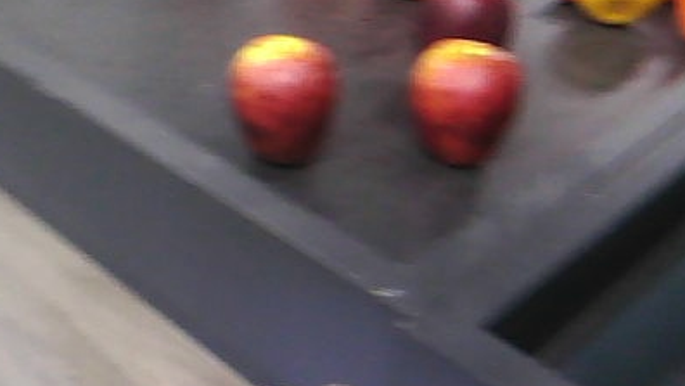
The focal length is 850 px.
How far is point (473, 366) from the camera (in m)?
0.35
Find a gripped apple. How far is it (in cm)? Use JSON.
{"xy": [282, 77], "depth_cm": 55.8}
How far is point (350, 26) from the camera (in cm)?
81.3
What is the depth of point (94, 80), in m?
0.70
